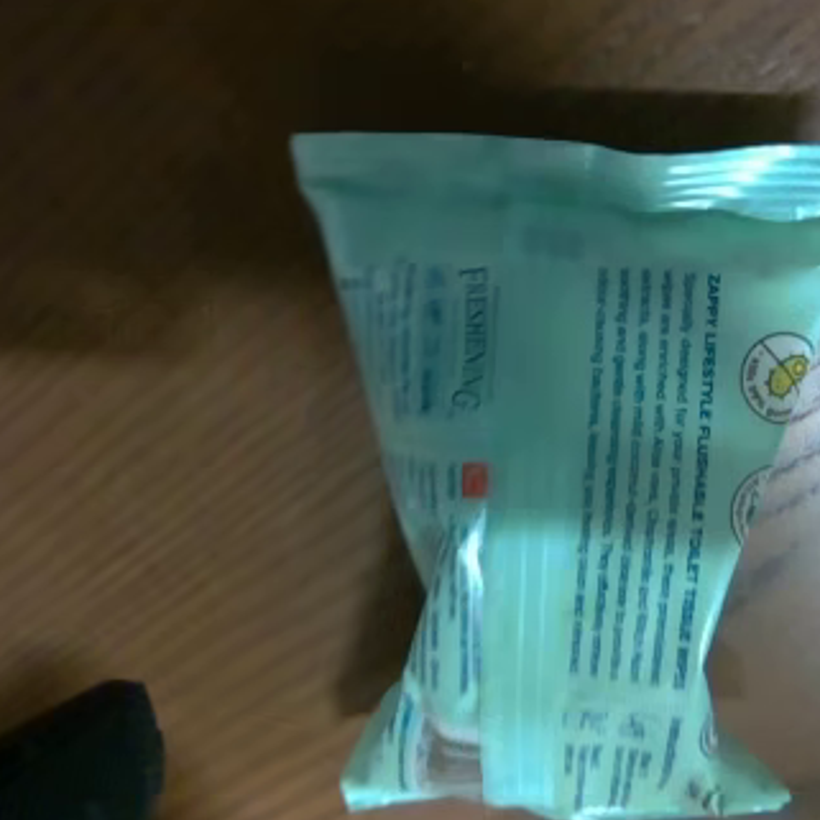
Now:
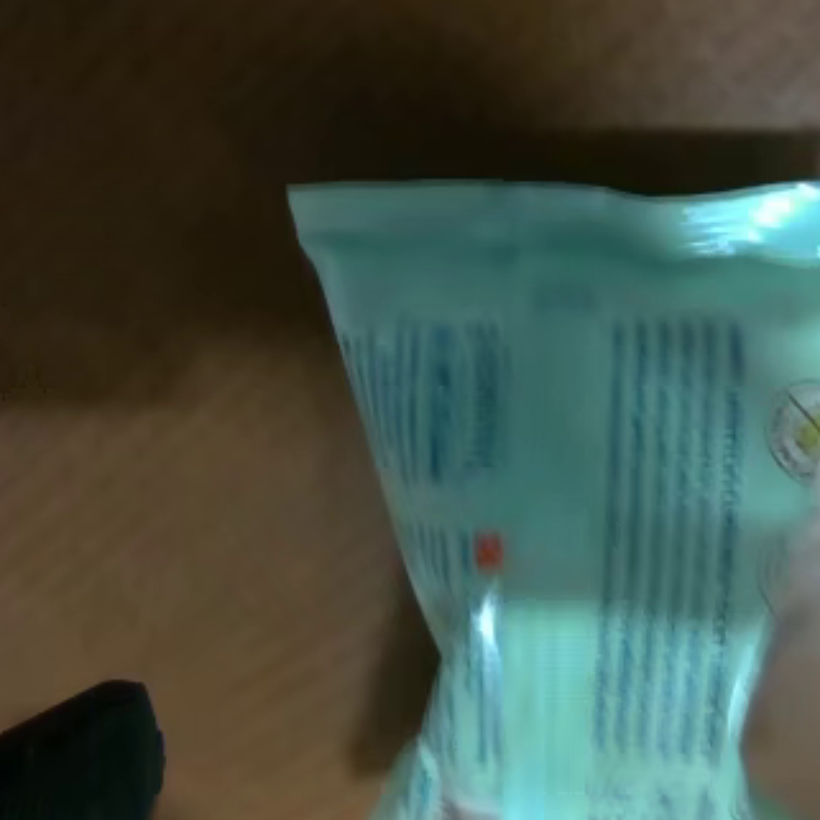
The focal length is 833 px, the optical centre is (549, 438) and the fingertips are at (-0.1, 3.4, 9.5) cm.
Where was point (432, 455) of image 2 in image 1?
[424, 389]
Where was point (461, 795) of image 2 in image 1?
[443, 723]
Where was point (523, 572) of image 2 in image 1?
[508, 501]
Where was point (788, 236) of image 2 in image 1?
[764, 192]
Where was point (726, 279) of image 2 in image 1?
[705, 231]
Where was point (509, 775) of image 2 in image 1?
[489, 701]
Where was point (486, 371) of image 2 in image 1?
[476, 311]
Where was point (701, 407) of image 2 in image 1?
[678, 350]
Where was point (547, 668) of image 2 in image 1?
[528, 593]
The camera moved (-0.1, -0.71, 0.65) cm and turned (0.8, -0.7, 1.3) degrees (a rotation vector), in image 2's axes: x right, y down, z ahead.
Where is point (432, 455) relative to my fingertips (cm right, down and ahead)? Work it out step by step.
Match in image 1: (424, 389)
Lens distortion: small
Without the rotation = (424, 389) rotated by (-0.8, 0.7, -1.3) degrees = (434, 403)
Disparity in y = 403 - 455 = -52 px
Pixels from centre = 403 - 438 = -35 px
Depth = (focal length × move down - pixels from centre × move ahead) / disparity = (833 × (-0.71) - (-35) × 0.65) / (-52) = (-591.43 - (-22.75)) / (-52) = -568.68 / (-52) = 10.9 cm
Right of the camera = (x - centre x) × depth / focal length = (432 - 549) × 10.9 / 833 = -1.5 cm
Down from the camera = (y - centre y) × depth / focal length = (455 - 438) × 10.9 / 833 = 0.2 cm
From the fingertips = (right, down, depth) - fingertips = (-1.5, 0.2, 10.9) - (-0.1, 3.4, 9.5) = (-1.4, -3.2, 1.4) cm
Would the fingertips close on that exact spot? no
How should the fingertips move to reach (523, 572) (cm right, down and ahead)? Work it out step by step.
Match in image 1: (508, 501)
Lens distortion: small
Without the rotation = (508, 501) rotated by (-0.8, 0.7, -1.3) degrees = (520, 513)
Disparity in y = 513 - 572 = -59 px
Pixels from centre = 513 - 438 = 75 px
Depth = (focal length × move down - pixels from centre × move ahead) / disparity = (833 × (-0.71) - 75 × 0.65) / (-59) = (-591.43 - 48.75) / (-59) = -640.18 / (-59) = 10.9 cm
Right of the camera = (x - centre x) × depth / focal length = (523 - 549) × 10.9 / 833 = -0.3 cm
Down from the camera = (y - centre y) × depth / focal length = (572 - 438) × 10.9 / 833 = 1.8 cm
From the fingertips = (right, down, depth) - fingertips = (-0.3, 1.8, 10.9) - (-0.1, 3.4, 9.5) = (-0.2, -1.6, 1.4) cm
Would the fingertips close on that exact spot? no
